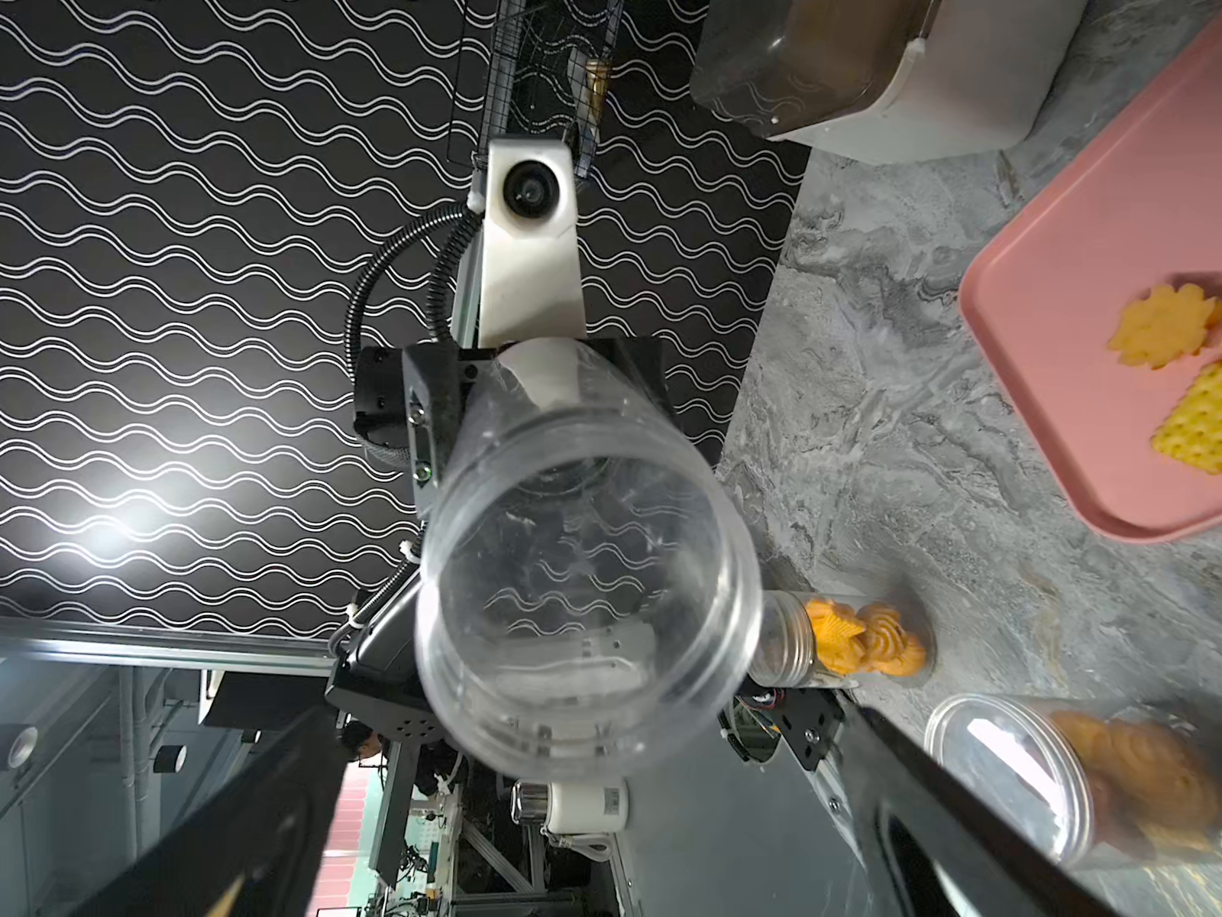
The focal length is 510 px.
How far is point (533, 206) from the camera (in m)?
0.211
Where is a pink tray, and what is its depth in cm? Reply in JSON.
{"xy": [1119, 231], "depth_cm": 31.0}
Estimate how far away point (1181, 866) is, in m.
0.249
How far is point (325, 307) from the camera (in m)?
0.628
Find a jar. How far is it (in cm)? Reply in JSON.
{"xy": [819, 647], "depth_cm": 39.7}
